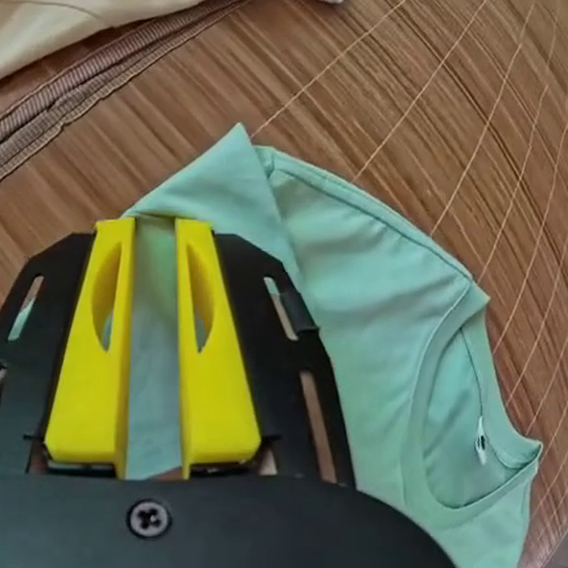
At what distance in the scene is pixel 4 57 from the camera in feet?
0.413

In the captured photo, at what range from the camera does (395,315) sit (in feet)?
0.736

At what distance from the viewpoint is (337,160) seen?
0.216 metres

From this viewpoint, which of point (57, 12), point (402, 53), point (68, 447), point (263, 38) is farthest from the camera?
point (402, 53)

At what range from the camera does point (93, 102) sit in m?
0.153

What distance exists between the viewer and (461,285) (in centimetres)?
23.7

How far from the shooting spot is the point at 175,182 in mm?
161

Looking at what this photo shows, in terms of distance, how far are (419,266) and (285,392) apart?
0.571 feet

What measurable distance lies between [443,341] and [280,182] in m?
0.151

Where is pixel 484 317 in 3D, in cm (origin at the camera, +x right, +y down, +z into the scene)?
(15.0, 2.7, 26.4)

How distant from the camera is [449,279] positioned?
23.3 centimetres

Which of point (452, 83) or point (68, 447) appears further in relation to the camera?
point (452, 83)

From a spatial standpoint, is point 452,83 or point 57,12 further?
point 452,83

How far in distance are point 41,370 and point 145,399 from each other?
106mm

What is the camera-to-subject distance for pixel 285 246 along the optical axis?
0.190m

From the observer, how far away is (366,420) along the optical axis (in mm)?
220

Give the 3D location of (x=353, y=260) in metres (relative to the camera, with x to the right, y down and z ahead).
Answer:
(0.039, -0.012, 0.211)

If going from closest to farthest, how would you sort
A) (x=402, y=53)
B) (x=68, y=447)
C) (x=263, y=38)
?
(x=68, y=447) → (x=263, y=38) → (x=402, y=53)

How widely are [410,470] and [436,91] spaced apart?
274 mm

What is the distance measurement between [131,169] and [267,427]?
0.144 metres

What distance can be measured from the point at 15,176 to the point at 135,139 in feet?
0.210

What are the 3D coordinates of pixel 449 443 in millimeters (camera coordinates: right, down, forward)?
(126, 114, 254)

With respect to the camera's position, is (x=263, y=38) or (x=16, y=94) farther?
(x=263, y=38)
